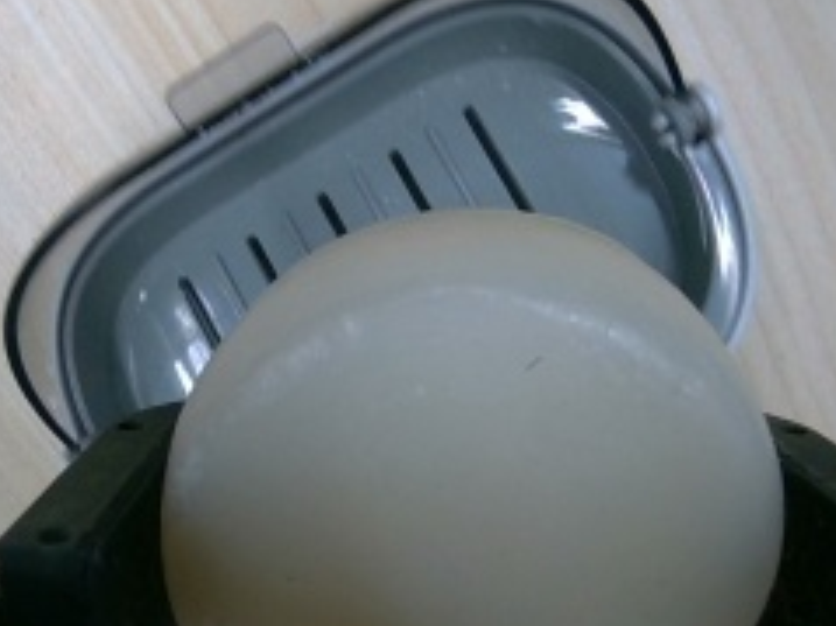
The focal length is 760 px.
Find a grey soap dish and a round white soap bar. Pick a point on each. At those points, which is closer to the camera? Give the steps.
Grey soap dish: pixel (501, 99), depth ~ 16.8 cm
Round white soap bar: pixel (473, 487), depth ~ 7.1 cm
Compare the depths: 7.1 < 16.8
Answer: round white soap bar
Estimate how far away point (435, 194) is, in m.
0.174
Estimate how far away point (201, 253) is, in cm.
17.6
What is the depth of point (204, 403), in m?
0.075
